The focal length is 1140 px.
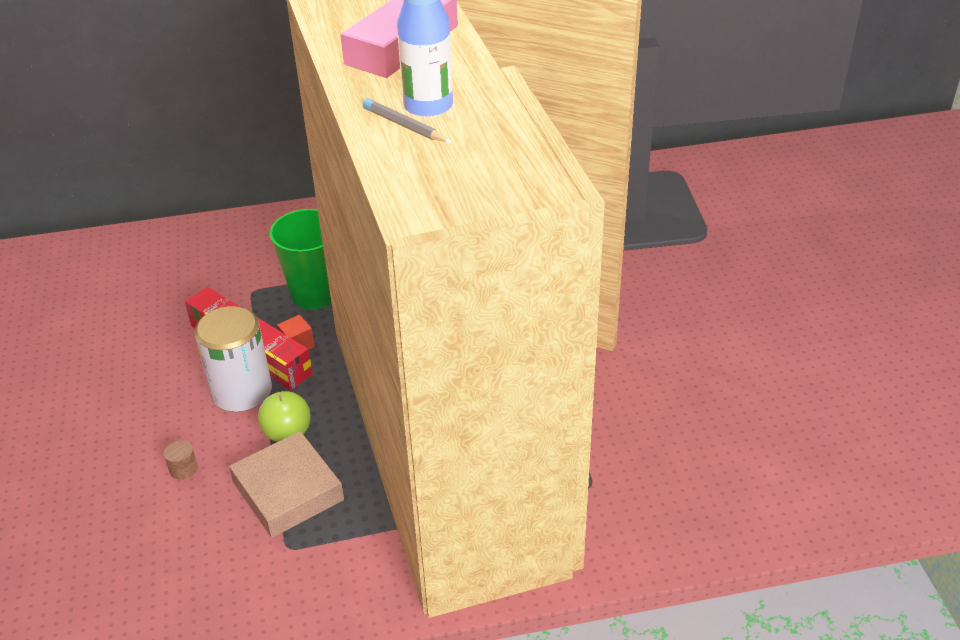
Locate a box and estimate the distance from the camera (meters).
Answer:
[286,483], 1.241 meters

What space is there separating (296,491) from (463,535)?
24.2 cm

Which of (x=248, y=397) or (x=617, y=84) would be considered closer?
(x=617, y=84)

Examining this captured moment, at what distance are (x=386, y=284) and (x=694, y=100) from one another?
78.4 cm

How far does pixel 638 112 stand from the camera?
1493 mm

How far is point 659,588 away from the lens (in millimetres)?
1164

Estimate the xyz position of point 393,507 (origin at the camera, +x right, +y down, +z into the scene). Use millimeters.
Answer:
(-92, 200, 1216)

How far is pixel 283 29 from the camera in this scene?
161.4 cm

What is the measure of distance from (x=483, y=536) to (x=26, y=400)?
64.3 centimetres

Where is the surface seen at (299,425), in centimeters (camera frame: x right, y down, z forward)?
(-20.6, 12.0, 129.8)

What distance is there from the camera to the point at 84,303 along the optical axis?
1.523 metres

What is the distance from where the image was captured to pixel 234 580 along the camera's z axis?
1.184 m

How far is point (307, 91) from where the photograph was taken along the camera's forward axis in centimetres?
115.0

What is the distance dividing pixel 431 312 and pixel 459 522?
0.866 feet

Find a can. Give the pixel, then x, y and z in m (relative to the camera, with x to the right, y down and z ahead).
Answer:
(233,358), at (-0.282, 0.044, 1.303)

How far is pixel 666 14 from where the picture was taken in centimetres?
143.4

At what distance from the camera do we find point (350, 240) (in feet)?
3.479

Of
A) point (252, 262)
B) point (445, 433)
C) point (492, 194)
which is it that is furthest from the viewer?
point (252, 262)

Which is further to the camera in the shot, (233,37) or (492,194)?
(233,37)
